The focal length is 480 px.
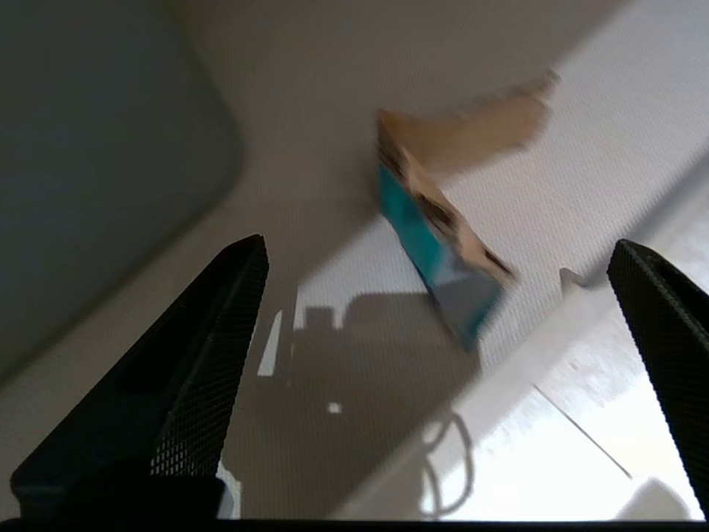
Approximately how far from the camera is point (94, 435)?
0.219 feet

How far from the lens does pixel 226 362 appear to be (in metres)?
0.09

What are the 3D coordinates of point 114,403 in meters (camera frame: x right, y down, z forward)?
(-0.034, 0.020, 0.072)

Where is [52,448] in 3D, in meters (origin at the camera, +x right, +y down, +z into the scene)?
(-0.039, 0.024, 0.066)

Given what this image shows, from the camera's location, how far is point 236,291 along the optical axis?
0.10 metres

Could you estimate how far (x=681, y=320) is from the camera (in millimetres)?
84

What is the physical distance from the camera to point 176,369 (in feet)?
0.26

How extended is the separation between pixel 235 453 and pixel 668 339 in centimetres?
13.9

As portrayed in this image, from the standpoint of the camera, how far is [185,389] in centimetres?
7.5

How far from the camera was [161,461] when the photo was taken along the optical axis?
67 millimetres

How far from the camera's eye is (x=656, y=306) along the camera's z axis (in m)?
0.09

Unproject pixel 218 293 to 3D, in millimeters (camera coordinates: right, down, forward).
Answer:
(-26, 5, 95)

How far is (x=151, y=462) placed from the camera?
64 millimetres
